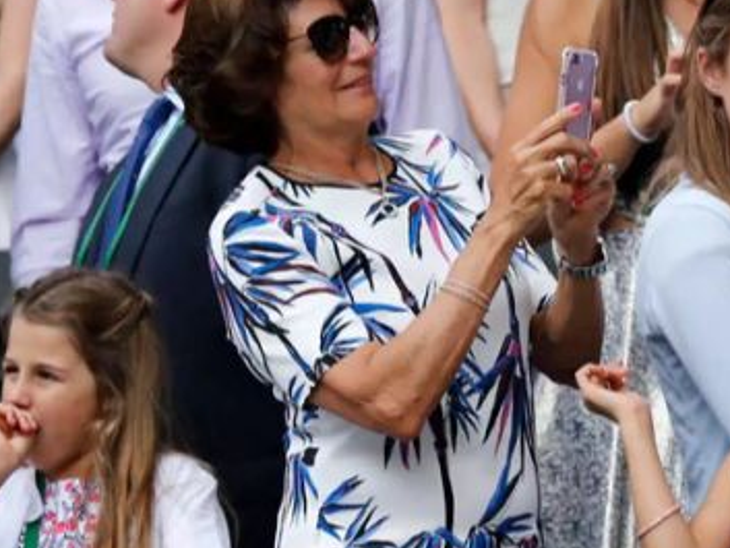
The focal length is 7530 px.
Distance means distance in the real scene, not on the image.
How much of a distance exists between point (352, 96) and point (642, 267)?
2.47 ft

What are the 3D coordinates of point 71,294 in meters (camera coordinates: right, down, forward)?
(-0.50, 0.03, 12.72)

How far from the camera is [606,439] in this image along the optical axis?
13372mm

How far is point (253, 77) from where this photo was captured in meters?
12.2

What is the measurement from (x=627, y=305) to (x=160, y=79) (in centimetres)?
107

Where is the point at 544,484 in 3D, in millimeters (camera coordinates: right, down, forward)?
(323, 378, 13500)

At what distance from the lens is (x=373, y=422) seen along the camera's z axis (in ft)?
38.4

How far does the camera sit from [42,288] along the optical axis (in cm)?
1282

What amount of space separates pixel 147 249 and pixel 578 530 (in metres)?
0.92

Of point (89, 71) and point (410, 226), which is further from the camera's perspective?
point (89, 71)

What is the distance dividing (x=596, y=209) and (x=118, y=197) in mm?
1966

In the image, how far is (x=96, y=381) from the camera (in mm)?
12689

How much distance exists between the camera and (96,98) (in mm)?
15812

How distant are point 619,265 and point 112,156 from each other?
96.0 inches

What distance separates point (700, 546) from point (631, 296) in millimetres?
1445

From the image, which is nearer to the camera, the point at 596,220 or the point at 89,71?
the point at 596,220

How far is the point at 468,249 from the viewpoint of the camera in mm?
11718

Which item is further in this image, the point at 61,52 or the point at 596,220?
the point at 61,52

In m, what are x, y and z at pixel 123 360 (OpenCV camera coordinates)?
(-0.41, 0.15, 12.68)

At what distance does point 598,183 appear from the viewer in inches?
473

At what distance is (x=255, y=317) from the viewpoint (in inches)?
474
